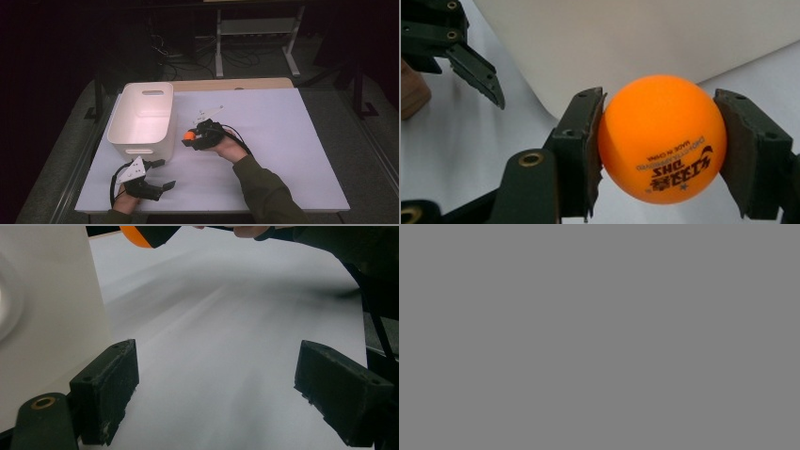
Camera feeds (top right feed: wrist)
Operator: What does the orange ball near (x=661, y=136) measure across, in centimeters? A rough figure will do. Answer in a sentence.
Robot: The width across the orange ball near (x=661, y=136) works out to 3cm.
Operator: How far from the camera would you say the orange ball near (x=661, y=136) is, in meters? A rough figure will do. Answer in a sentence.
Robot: From the viewpoint of this photo, the orange ball near (x=661, y=136) is 0.06m away.
